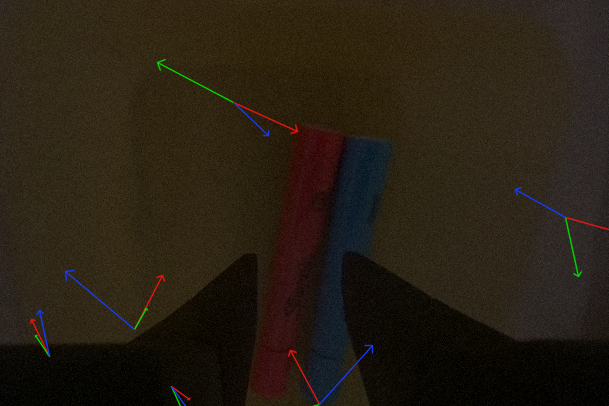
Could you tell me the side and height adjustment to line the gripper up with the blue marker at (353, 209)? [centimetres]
2 cm to the right, 0 cm up
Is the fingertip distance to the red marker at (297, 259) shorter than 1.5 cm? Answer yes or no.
No
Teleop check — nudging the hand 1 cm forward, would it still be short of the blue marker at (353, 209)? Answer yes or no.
Yes
